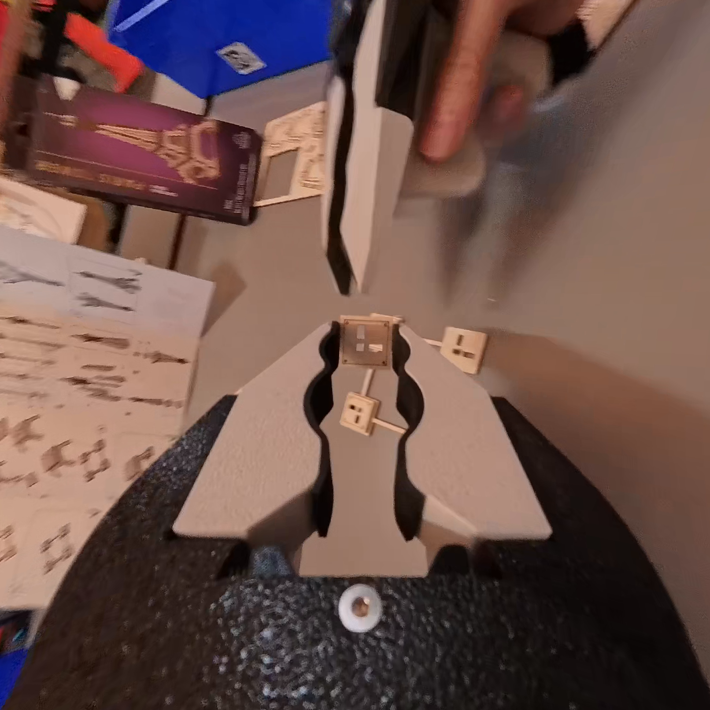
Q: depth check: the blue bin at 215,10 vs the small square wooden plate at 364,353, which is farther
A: the blue bin
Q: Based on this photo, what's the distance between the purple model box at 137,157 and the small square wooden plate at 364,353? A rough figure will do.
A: 332 mm
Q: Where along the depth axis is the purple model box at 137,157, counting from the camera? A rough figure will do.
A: 338 mm
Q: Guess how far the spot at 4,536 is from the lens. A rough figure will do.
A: 322 mm
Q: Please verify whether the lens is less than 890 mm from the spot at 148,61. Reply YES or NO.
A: YES
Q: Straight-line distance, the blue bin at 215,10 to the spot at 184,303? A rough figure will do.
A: 250 mm
